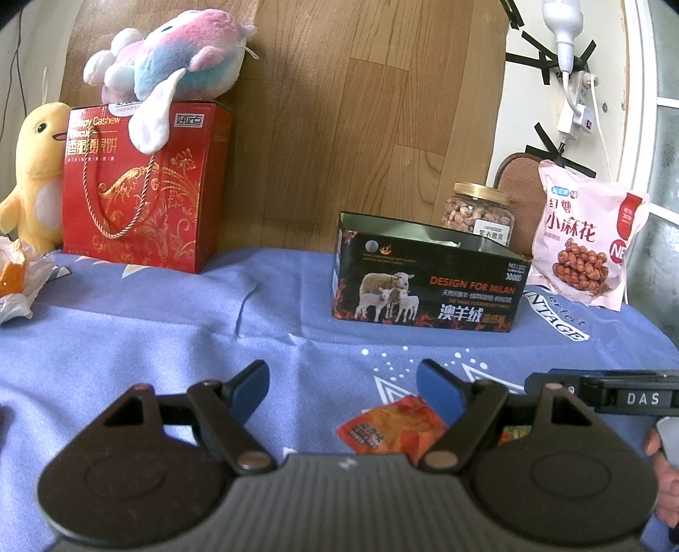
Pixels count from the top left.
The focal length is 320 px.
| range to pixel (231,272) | 34 centimetres. |
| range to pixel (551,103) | 42 centimetres. |
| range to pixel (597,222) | 40 centimetres. |
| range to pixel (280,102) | 38 centimetres. |
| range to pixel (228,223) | 43 centimetres. |
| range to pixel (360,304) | 29 centimetres. |
